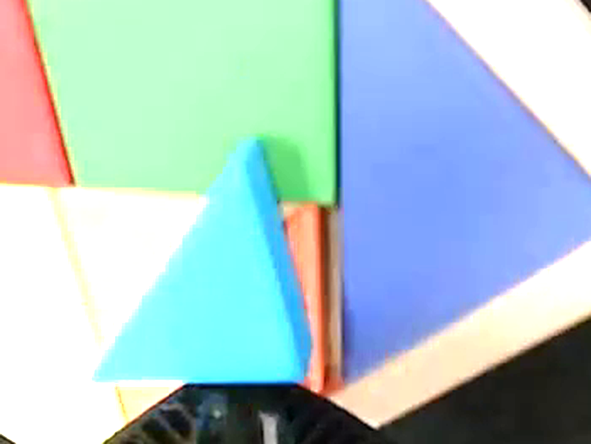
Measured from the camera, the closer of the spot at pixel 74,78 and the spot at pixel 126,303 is the spot at pixel 74,78.
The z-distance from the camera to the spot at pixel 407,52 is 4in.
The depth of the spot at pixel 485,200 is 4in.
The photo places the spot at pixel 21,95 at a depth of 4in.
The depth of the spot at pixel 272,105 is 4in.
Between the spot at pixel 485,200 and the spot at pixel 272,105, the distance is 1in.
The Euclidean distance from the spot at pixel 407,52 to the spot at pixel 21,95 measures 2in.
